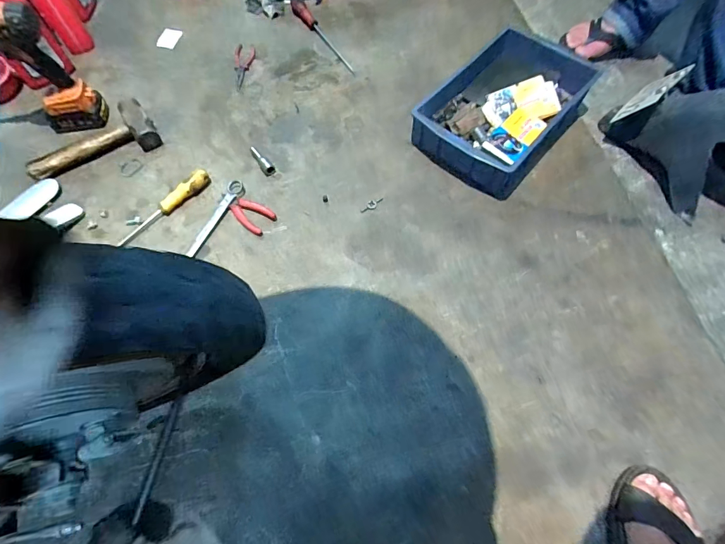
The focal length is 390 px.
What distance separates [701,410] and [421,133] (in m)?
0.695

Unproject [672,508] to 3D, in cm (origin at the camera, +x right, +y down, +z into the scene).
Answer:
(42.4, 32.3, 52.8)

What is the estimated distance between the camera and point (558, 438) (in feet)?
1.965

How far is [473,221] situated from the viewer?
0.757 meters

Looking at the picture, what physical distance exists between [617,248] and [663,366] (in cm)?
22.7

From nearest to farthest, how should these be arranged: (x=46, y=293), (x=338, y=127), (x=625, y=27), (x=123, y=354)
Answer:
(x=46, y=293) < (x=123, y=354) < (x=338, y=127) < (x=625, y=27)

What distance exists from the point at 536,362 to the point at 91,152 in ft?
3.210

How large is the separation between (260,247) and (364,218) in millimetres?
211

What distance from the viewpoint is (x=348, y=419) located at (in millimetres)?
606

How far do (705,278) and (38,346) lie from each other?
1.012m

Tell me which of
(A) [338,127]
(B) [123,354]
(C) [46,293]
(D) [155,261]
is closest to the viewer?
(C) [46,293]

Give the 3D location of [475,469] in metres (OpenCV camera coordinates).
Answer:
(0.168, 0.294, 0.577)

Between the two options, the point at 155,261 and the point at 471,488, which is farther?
the point at 471,488

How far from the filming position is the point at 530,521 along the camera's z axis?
1.802 feet

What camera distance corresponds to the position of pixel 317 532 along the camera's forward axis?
546mm

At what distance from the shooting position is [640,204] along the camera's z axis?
2.683 feet

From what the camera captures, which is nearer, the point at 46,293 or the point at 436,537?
the point at 46,293

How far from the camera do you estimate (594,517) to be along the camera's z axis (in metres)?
0.551

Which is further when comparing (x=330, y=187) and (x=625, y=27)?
(x=625, y=27)

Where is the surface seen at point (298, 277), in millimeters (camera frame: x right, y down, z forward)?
(-119, 10, 716)

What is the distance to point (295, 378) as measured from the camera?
631 millimetres

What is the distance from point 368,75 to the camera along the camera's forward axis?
3.180 feet

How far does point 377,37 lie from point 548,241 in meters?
0.708
